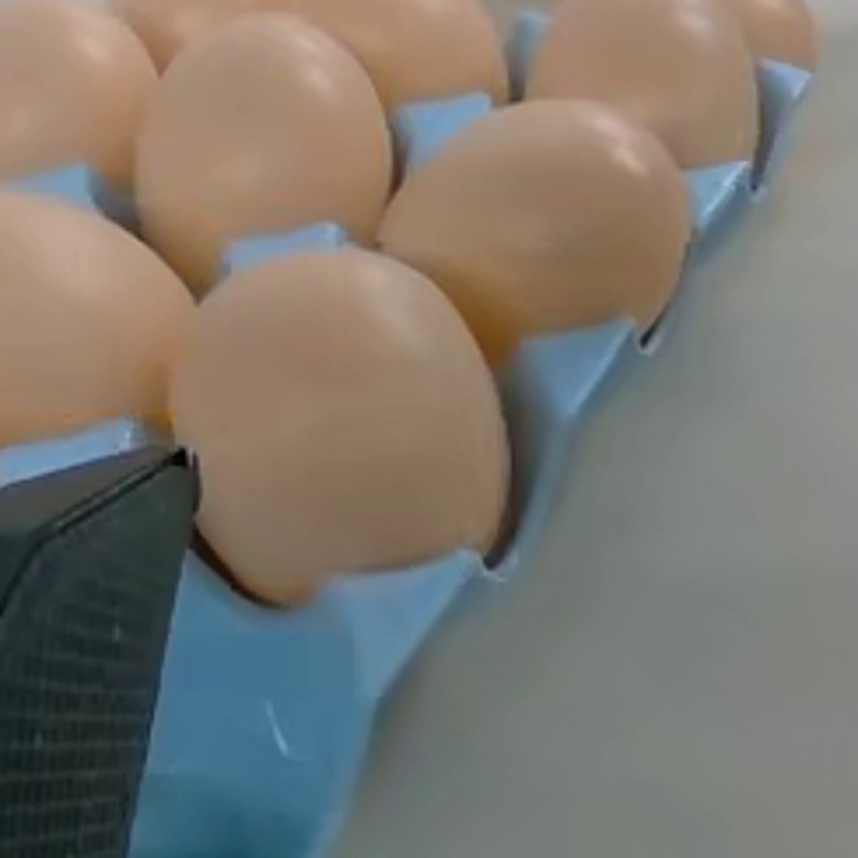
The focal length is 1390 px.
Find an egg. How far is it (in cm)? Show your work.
Position in the image: (337, 411)
Opposite edges: (289, 252), (379, 569)
Size in pixels = √((379 − 289)² + (569 − 252)²) = 330 px
True size ≈ 4.2 cm
Distance = focal length × true size / size in pixels = 1390 × 4.2 / 330 = 17.7 cm
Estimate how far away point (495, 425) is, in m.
0.175
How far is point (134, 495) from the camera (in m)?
0.090
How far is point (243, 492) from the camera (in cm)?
16.4
